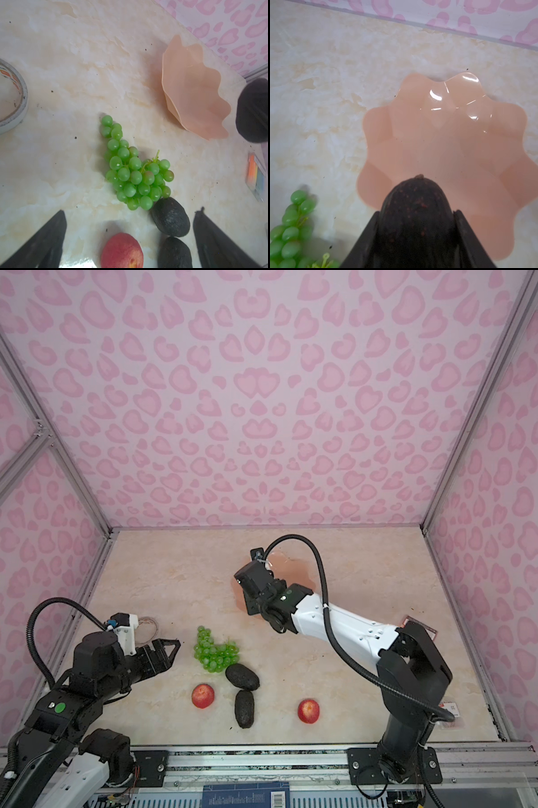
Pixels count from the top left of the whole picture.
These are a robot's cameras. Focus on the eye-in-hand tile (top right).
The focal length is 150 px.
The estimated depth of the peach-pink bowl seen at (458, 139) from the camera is 10.3 inches.
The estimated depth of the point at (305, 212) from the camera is 9.4 inches.
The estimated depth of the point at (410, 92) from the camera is 9.9 inches.
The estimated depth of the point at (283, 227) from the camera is 8.7 inches.
